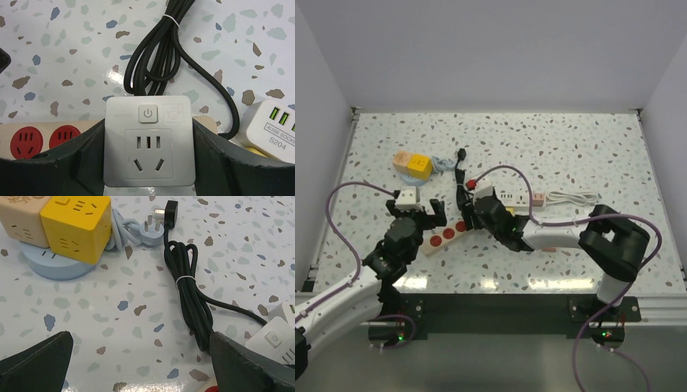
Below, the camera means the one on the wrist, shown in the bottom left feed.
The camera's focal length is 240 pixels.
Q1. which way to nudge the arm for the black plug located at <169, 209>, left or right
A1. Right, I think.

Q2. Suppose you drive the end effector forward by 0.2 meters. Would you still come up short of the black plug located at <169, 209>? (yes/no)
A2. yes

